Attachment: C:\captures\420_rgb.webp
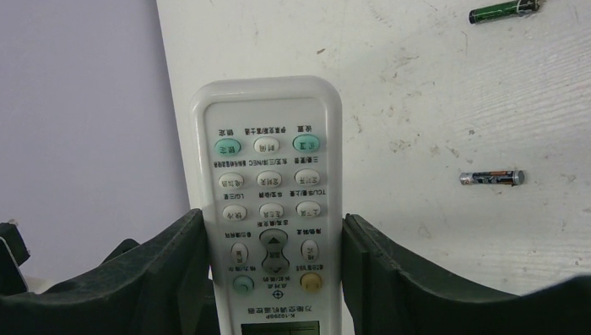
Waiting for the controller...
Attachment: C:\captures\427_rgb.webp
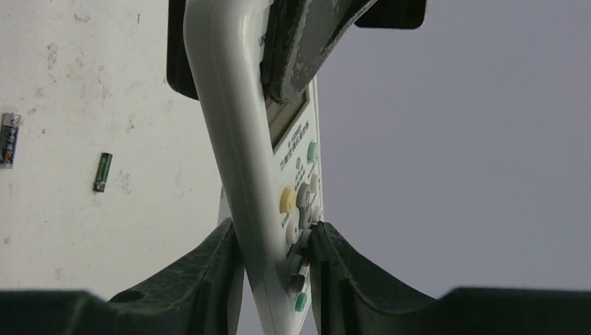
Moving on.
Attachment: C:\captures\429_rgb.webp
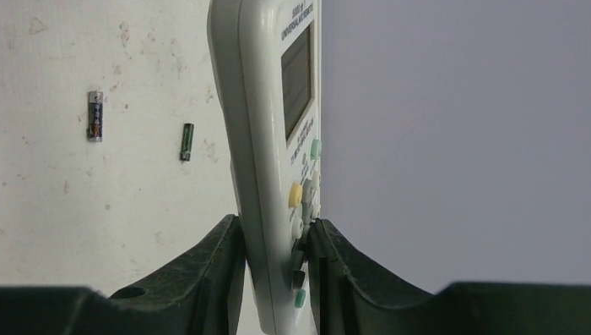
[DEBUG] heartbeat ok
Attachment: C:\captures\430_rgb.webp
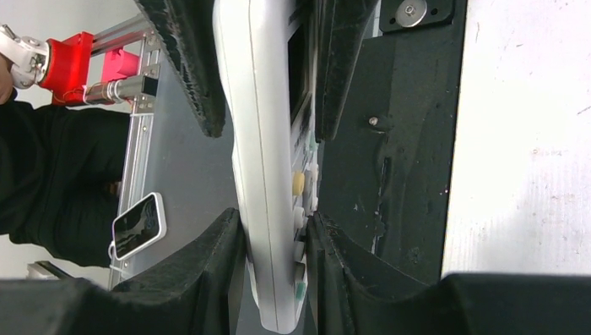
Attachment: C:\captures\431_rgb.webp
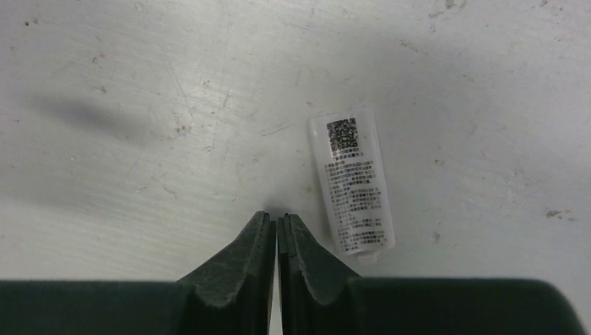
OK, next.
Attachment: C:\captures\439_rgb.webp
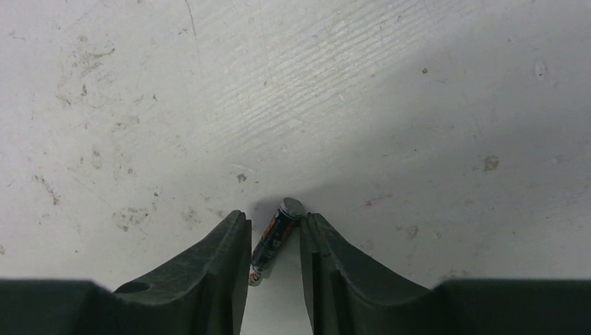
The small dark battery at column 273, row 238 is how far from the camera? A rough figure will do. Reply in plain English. The camera sees the small dark battery at column 273, row 238 at a depth of 150 mm.
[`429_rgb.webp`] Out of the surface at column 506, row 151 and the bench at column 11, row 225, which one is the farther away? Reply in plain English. Between the bench at column 11, row 225 and the surface at column 506, row 151, the one that lies farther from the camera is the surface at column 506, row 151.
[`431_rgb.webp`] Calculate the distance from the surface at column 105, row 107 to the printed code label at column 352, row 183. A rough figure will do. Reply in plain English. The printed code label at column 352, row 183 lies at a distance from the surface at column 105, row 107 of about 101 mm.
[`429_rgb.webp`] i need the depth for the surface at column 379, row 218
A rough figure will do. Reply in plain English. The surface at column 379, row 218 sits 783 mm from the camera.
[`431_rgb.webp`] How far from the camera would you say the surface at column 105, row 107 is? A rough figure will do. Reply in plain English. The picture puts the surface at column 105, row 107 at a depth of 140 mm.
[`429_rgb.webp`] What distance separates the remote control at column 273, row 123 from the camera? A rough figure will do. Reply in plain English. The depth at the remote control at column 273, row 123 is 85 mm.
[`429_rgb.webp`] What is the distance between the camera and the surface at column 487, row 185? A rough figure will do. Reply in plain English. Seen from the camera, the surface at column 487, row 185 lies at a depth of 680 mm.
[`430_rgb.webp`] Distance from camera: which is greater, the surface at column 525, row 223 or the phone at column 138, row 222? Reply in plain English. Of the surface at column 525, row 223 and the phone at column 138, row 222, the one sitting further away is the phone at column 138, row 222.
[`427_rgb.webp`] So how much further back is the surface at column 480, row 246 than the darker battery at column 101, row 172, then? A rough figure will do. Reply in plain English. Along the optical axis, the surface at column 480, row 246 is offset behind the darker battery at column 101, row 172 by 330 mm.
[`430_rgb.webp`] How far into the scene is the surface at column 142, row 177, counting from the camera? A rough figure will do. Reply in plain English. From the lens, the surface at column 142, row 177 is about 647 mm away.
